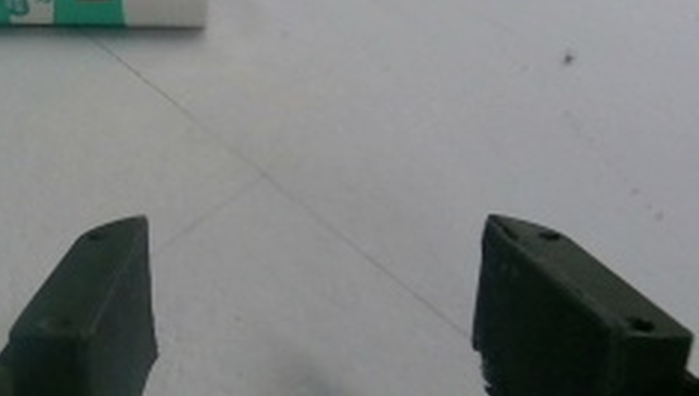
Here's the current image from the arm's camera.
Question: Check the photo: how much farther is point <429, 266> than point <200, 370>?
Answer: Looks like 3.0 cm.

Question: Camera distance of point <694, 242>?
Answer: It's 18.7 cm away.

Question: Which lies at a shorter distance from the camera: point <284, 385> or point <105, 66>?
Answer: Point <284, 385>, I think.

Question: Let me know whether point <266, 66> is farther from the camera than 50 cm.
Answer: nope

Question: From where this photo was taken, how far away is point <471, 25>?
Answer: It's roughly 23.2 cm from the lens.

